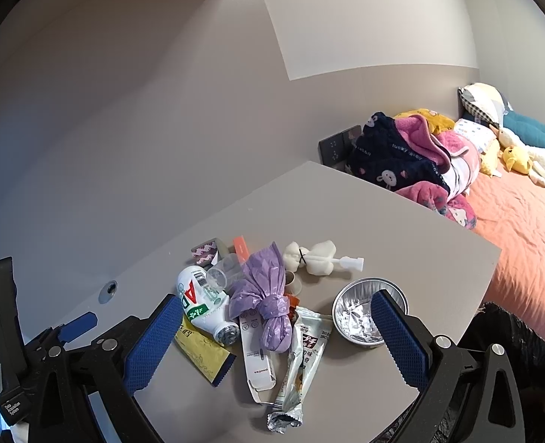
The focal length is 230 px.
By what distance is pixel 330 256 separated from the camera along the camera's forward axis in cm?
29.3

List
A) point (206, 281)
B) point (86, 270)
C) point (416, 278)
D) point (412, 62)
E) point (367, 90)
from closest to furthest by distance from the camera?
point (416, 278)
point (206, 281)
point (86, 270)
point (367, 90)
point (412, 62)

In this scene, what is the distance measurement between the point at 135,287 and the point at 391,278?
0.449 metres

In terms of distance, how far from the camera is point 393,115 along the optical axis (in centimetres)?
70.1

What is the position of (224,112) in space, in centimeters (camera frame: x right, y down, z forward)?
(-9.7, -22.3, 42.3)

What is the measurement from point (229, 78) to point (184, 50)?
0.112 meters

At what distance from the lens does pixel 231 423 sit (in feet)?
0.566

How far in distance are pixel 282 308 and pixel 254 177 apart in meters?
0.365

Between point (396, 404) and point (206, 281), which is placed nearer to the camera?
point (396, 404)

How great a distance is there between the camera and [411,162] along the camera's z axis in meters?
0.462

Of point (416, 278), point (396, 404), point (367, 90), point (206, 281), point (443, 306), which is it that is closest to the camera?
point (396, 404)

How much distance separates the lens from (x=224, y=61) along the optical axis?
36.9cm

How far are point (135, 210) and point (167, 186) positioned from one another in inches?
3.23

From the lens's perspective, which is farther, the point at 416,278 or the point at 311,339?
the point at 416,278

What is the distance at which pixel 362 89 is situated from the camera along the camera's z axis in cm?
57.7

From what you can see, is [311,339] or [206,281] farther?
[206,281]

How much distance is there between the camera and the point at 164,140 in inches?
15.11

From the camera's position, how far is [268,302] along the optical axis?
22.2cm

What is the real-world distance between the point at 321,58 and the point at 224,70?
26.1 centimetres

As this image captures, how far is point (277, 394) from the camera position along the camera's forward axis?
19.3cm

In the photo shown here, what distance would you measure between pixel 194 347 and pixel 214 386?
5.5cm

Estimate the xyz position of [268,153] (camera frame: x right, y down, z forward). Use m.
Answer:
(-0.009, -0.159, 0.518)

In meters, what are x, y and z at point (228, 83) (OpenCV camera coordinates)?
(-0.089, -0.279, 0.397)
